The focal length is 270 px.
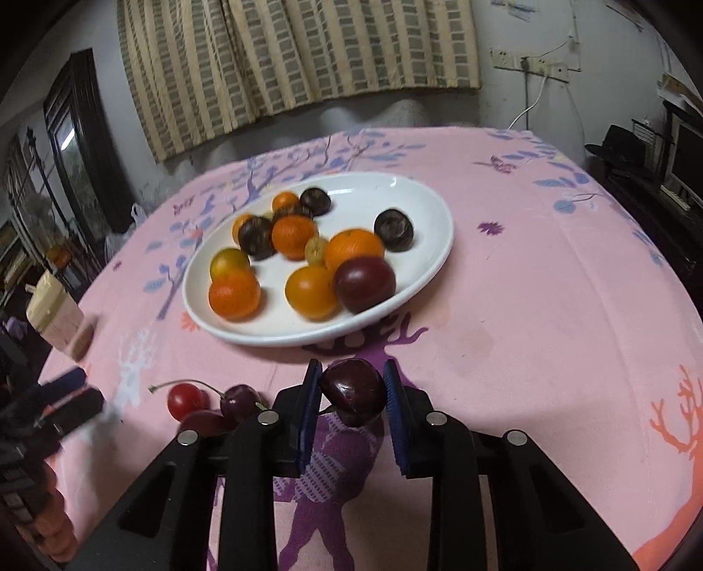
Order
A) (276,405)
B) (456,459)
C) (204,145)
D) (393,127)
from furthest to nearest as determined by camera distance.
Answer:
(204,145), (393,127), (276,405), (456,459)

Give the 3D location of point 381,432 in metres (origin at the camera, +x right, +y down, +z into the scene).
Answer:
(0.015, 0.073, 0.135)

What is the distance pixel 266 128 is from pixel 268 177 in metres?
0.682

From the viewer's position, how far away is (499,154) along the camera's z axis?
1.204ft

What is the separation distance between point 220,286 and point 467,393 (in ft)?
0.611

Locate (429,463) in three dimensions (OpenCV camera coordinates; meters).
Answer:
(0.022, 0.047, 0.065)

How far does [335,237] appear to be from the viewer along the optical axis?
0.201m

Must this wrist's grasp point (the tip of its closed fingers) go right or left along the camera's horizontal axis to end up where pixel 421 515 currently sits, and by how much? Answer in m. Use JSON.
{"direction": "right", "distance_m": 0.033}

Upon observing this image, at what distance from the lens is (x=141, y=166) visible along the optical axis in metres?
1.021

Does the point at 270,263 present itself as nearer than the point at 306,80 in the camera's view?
Yes

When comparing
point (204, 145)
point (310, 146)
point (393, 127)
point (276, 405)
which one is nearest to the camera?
point (276, 405)

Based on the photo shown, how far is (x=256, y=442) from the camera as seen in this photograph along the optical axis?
0.213 feet

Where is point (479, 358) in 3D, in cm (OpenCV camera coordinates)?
(7.7, 3.6, 15.0)

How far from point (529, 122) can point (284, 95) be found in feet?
2.944

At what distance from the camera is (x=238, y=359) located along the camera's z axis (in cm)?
18.7

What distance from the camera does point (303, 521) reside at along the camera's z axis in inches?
4.17

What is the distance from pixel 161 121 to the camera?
803 mm

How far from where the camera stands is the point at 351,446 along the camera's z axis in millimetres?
133

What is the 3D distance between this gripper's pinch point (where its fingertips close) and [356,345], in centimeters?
5.3

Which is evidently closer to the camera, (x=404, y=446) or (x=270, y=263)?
(x=404, y=446)

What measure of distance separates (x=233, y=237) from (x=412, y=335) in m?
0.218

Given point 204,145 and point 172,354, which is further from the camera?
point 204,145

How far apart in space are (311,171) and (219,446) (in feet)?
1.414

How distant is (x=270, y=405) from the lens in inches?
6.22

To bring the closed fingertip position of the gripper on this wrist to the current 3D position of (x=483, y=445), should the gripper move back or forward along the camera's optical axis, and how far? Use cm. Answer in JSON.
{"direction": "back", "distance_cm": 5.9}

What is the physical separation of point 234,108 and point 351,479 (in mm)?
1006

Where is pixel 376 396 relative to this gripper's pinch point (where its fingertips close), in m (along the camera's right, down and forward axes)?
(0.009, 0.004, -0.021)
